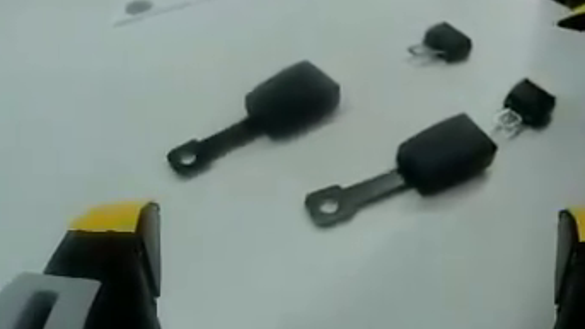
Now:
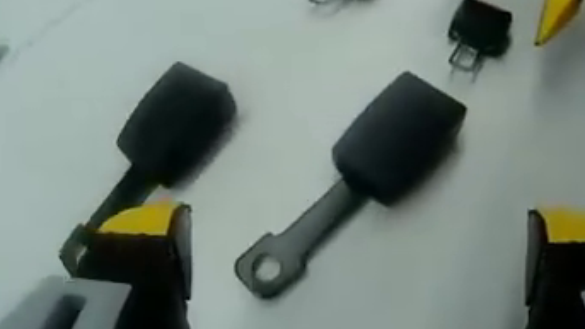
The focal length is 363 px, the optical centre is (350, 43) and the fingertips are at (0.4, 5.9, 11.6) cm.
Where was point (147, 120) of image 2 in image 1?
[274, 89]
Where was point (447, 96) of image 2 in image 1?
[488, 137]
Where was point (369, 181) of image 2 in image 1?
[416, 175]
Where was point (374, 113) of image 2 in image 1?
[433, 132]
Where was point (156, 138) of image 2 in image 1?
[277, 103]
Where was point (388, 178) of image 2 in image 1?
[430, 177]
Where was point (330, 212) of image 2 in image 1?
[383, 186]
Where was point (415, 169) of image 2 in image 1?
[450, 178]
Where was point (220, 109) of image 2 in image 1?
[329, 99]
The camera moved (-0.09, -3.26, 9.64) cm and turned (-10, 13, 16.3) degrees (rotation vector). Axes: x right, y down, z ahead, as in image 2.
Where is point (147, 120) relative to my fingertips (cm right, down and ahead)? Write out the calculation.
Match in image 1: (274, 89)
Lens distortion: too large to triangulate
Depth ≈ 19.7 cm
Right of the camera ≈ -12.6 cm
Down from the camera ≈ 4.7 cm
From the fingertips = (right, down, depth) - fingertips = (-12.6, 4.7, 19.7) - (0.4, 5.9, 11.6) = (-13.0, -1.2, 8.1) cm
Would closing now pinch that exact spot? no
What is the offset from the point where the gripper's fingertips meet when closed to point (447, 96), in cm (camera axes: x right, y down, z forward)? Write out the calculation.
Match in image 1: (488, 137)
Lens distortion: large, but it has little effect on this depth
With the camera's turn undone = (488, 137) rotated by (10, -13, -16.3) degrees = (409, 41)
Disparity in y = 41 - 96 = -55 px
Pixels from centre = 41 - 43 = -2 px
Depth = (focal length · move down - pixels from centre · move ahead) / disparity = (363 · (-3.26) - (-2) · 9.64) / (-55) = (-1183.38 - (-19.28)) / (-55) = -1164.1 / (-55) = 21.2 cm
Right of the camera ≈ 5.8 cm
Down from the camera ≈ 3.1 cm
From the fingertips = (right, down, depth) - fingertips = (5.8, 3.1, 21.2) - (0.4, 5.9, 11.6) = (5.4, -2.8, 9.6) cm
Would closing now pinch that exact spot? no
